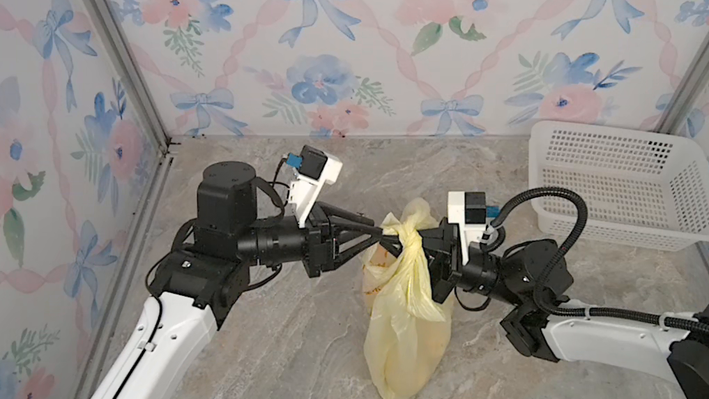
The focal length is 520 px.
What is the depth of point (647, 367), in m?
0.54
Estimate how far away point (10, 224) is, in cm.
75.6
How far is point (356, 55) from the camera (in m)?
1.10
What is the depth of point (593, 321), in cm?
60.0
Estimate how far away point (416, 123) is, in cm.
124.7
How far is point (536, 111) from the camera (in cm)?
122.5
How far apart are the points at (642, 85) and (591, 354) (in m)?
0.77
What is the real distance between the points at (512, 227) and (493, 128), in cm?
30.1
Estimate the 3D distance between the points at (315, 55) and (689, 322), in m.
0.85
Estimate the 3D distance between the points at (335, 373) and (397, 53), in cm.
65.0
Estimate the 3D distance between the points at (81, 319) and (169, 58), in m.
0.55
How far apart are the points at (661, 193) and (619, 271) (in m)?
0.24
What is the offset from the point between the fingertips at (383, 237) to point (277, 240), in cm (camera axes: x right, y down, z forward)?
-12.5, -0.2, -6.8
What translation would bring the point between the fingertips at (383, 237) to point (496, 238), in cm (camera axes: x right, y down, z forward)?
14.9, 0.2, 0.3
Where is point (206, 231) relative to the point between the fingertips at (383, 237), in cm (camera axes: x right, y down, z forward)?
-19.5, -1.6, -11.2
